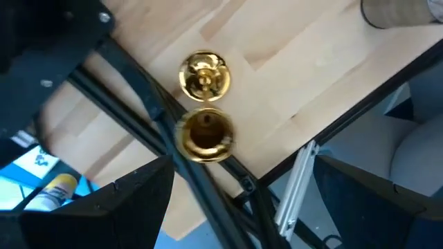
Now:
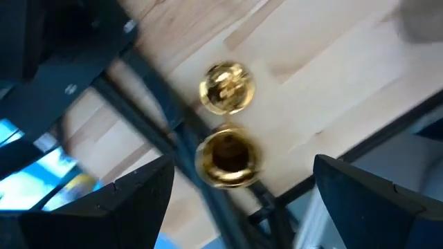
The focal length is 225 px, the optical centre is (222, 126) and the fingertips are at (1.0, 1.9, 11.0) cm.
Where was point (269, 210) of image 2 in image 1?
[251, 191]
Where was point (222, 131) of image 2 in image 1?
[200, 110]
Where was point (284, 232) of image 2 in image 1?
[266, 209]
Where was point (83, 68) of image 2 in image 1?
[59, 61]
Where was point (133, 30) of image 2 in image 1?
[109, 21]
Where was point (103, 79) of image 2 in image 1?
[80, 71]
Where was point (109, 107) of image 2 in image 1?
[88, 100]
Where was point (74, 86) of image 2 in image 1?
[51, 78]
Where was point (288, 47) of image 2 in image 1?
[262, 35]
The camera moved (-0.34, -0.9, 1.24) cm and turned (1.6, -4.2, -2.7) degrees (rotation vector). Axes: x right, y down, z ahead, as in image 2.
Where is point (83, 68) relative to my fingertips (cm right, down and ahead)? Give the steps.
Match in image 1: (59, 61)
Lens distortion: small
Without the rotation = (59, 61) rotated by (-1.6, 4.2, 2.7) degrees = (87, 64)
Shift in x = 87 - 83 = 4 px, too small to triangulate
Estimated depth ≈ 25.8 cm
Right of the camera ≈ -16.2 cm
Down from the camera ≈ -6.7 cm
Offset = (right, down, depth) - fingertips = (-16.2, -6.7, 25.8) - (1.0, 1.9, 11.0) = (-17.2, -8.6, 14.8) cm
Between the fingers? no
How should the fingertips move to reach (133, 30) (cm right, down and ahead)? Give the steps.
Match in image 1: (109, 21)
Lens distortion: small
Without the rotation = (109, 21) rotated by (-1.6, 4.2, 2.7) degrees = (135, 27)
Shift in y = 27 - 30 = -3 px, too small to triangulate
Estimated depth ≈ 24.4 cm
Right of the camera ≈ -9.8 cm
Down from the camera ≈ -10.5 cm
Offset = (right, down, depth) - fingertips = (-9.8, -10.5, 24.4) - (1.0, 1.9, 11.0) = (-10.8, -12.4, 13.4) cm
Between the fingers? no
